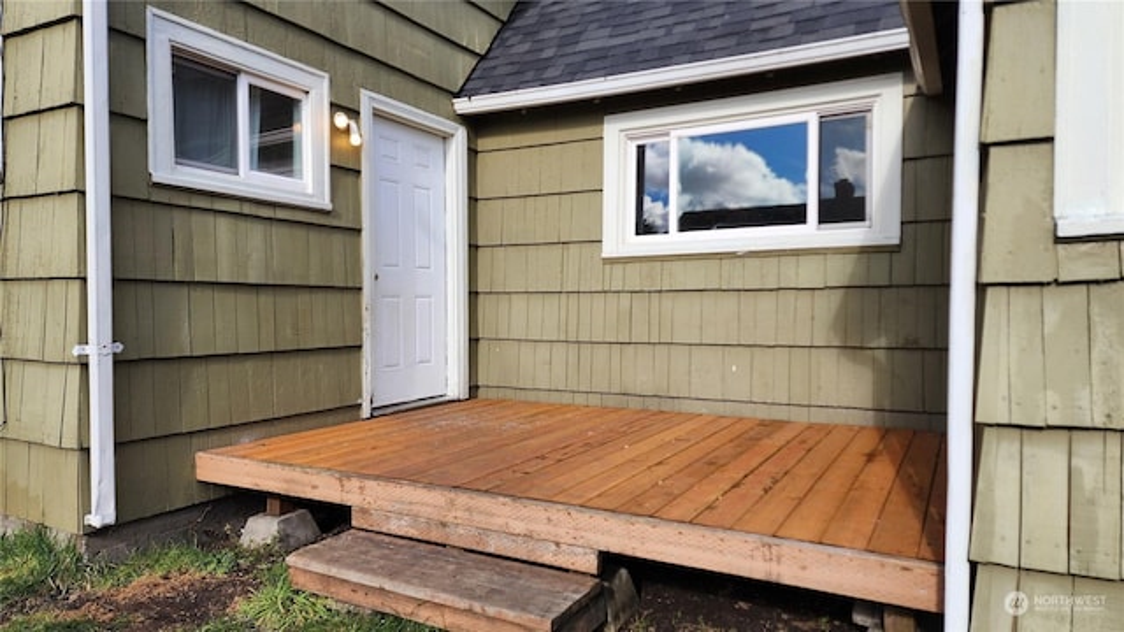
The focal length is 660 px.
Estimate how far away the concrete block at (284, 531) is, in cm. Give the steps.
Edge pixels: (239, 540), (321, 531)
Real span ~ 37.0 cm
Apparent span = sqrt((321 - 239)**2 + (540 - 531)**2) = 82 px
Distance = focal length * real span / apparent span = 660 * 37.0 / 82 = 297.8 cm
